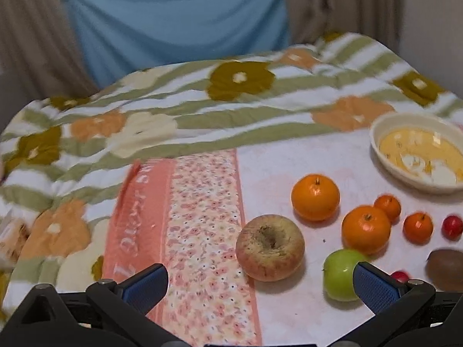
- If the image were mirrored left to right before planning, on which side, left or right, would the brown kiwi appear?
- left
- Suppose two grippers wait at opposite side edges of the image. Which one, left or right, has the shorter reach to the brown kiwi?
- right
